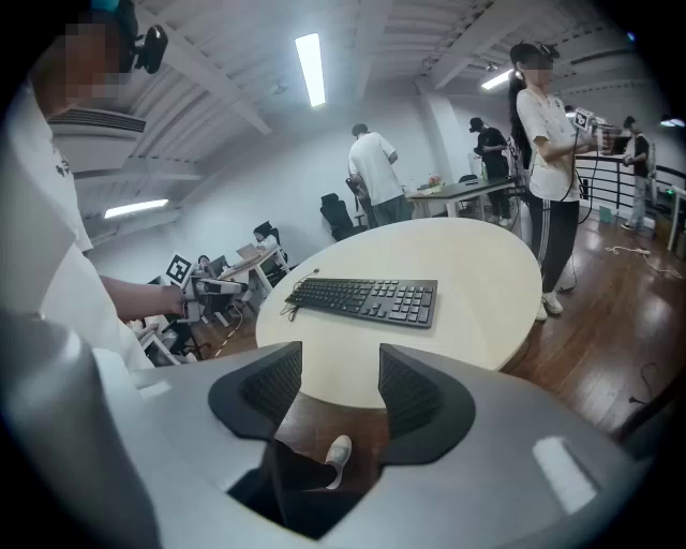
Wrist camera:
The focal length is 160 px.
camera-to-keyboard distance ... 0.37 m
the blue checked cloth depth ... No blue checked cloth in view
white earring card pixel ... Not in this picture
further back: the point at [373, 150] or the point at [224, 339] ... The point at [224, 339]
